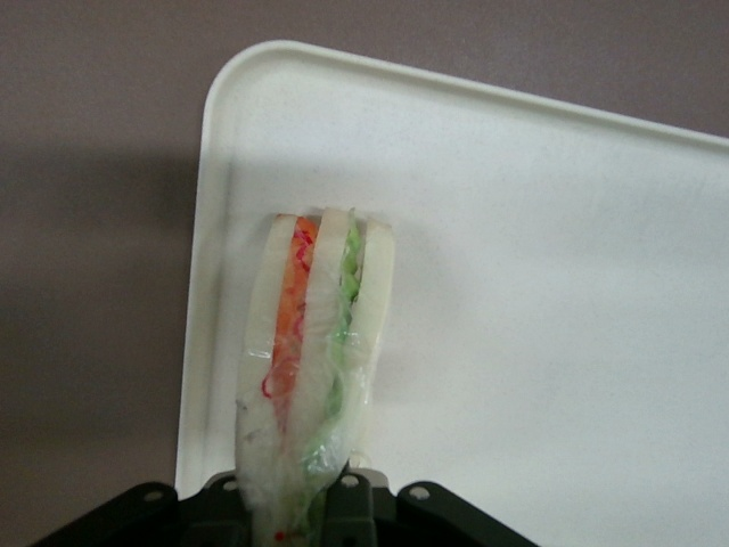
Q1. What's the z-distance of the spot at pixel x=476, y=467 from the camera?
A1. 256mm

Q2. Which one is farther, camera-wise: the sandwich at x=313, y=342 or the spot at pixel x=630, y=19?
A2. The spot at pixel x=630, y=19

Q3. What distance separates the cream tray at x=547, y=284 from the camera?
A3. 228mm

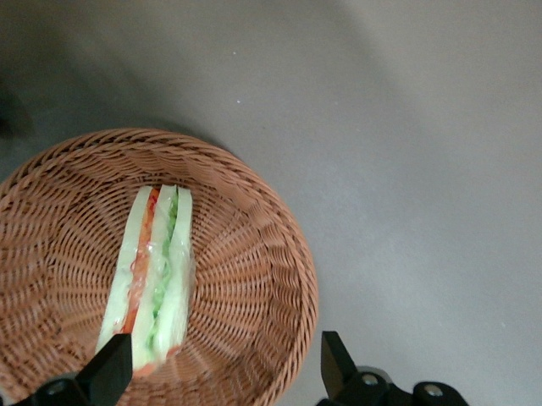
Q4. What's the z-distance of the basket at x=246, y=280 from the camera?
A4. 316mm

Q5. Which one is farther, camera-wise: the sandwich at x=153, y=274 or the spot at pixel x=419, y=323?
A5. The spot at pixel x=419, y=323

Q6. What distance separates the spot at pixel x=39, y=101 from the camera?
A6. 292mm

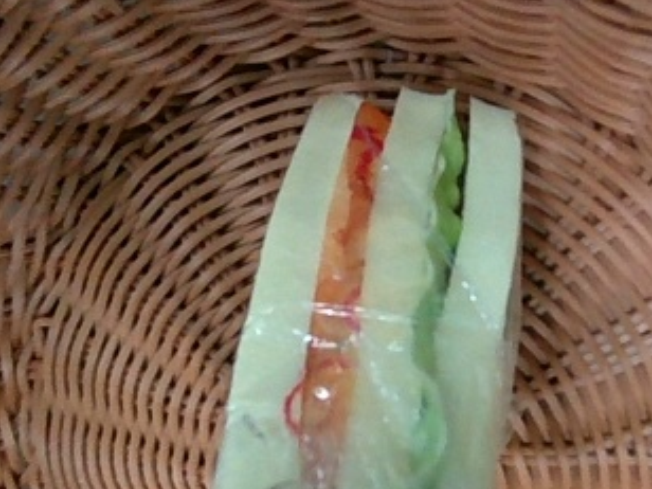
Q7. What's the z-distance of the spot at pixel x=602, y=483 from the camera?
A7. 197mm

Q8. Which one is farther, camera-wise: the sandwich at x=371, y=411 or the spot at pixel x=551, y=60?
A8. The spot at pixel x=551, y=60

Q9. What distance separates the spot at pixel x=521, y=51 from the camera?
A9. 177mm

